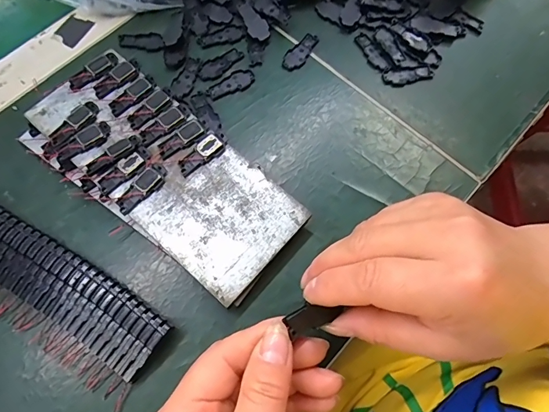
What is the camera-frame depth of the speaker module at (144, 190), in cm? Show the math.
Edge pixels: (118, 206), (164, 168)
Physical size across the view: about 3.9 cm
Apparent size = sqrt((164 - 118)^2 + (206 - 168)^2) = 60 px
Focal length: about 400 px
Depth = focal length * physical size / apparent size = 400 * 3.9 / 60 = 26.0 cm
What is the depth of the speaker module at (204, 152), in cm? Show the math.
Edge pixels: (181, 172), (221, 138)
Physical size across the view: about 3.6 cm
Apparent size = sqrt((221 - 181)^2 + (172 - 138)^2) = 52 px
Depth = focal length * physical size / apparent size = 400 * 3.6 / 52 = 27.7 cm
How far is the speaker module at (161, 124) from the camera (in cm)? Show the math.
Edge pixels: (141, 140), (185, 109)
Physical size across the view: about 3.7 cm
Apparent size = sqrt((185 - 141)^2 + (140 - 109)^2) = 54 px
Depth = focal length * physical size / apparent size = 400 * 3.7 / 54 = 27.4 cm
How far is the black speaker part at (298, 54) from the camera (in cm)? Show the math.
Edge pixels: (316, 35), (286, 70)
Physical size across the view: about 3.7 cm
Apparent size = sqrt((316 - 286)^2 + (70 - 35)^2) = 46 px
Depth = focal length * physical size / apparent size = 400 * 3.7 / 46 = 32.2 cm
